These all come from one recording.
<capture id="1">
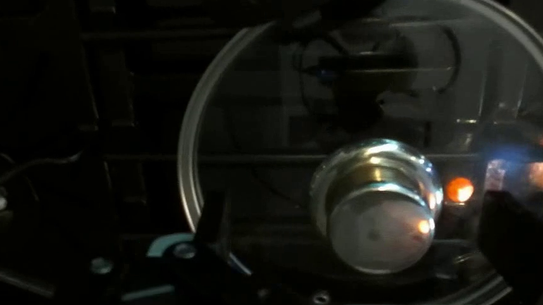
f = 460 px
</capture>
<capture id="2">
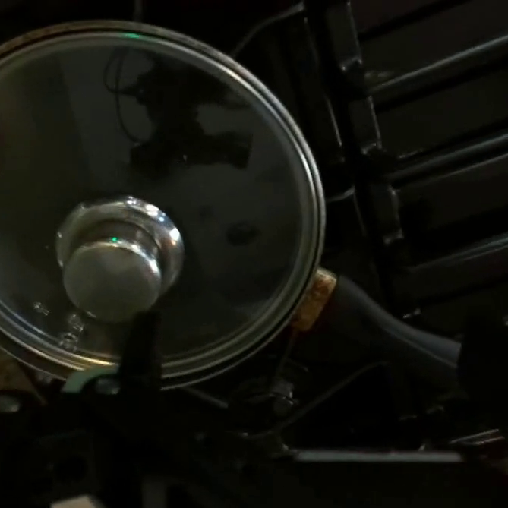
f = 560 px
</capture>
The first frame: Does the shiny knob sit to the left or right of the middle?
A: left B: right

B: right

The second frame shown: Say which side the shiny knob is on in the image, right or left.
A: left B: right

A: left

